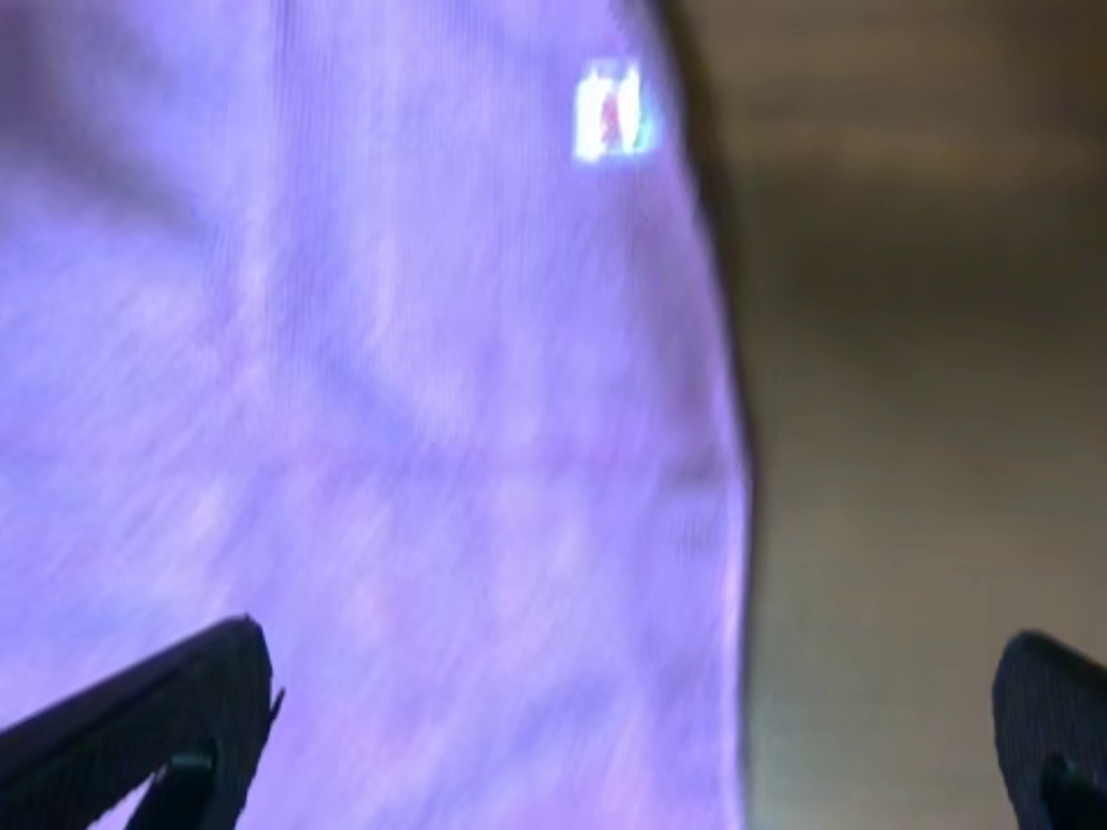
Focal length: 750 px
longest dimension the small white tag
Tell me briefly.
The longest measurement of the small white tag is around 0.029 m.
Before I do anything, I need to know how wide the small white tag is. Tell me briefly.
The small white tag has a width of 0.021 m.
depth from camera for the small white tag
Tell me briefly.
The small white tag lies at roughly 0.214 m from the camera.
